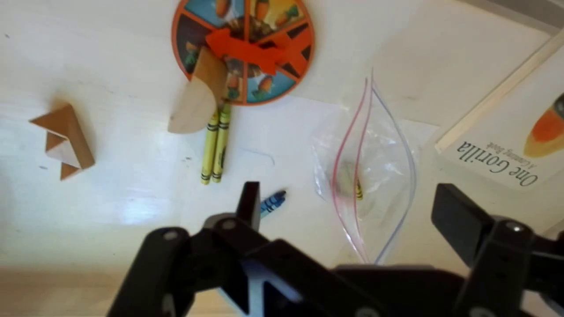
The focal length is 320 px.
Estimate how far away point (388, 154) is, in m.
0.322
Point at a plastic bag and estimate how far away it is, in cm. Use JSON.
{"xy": [384, 176], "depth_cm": 34.5}
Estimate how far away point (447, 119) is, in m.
0.299
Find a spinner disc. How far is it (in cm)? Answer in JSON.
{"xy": [258, 64], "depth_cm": 22.7}
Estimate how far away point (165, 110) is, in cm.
25.2
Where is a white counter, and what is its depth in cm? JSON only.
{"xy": [102, 229], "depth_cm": 34.6}
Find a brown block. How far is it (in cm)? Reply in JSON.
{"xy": [70, 142], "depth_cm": 23.8}
